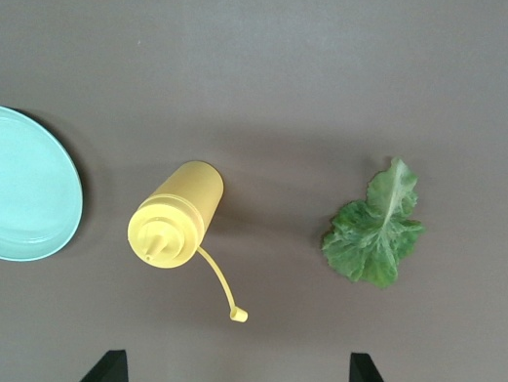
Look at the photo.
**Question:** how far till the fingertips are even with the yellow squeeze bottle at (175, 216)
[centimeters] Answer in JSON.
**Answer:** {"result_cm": 16.3}

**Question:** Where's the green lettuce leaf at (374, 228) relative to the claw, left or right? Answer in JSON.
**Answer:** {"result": "right"}

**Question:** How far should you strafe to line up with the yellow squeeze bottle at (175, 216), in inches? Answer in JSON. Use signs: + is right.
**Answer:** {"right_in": -2.6}

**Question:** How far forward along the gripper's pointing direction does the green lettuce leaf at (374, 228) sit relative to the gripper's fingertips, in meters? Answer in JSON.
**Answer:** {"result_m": 0.314}

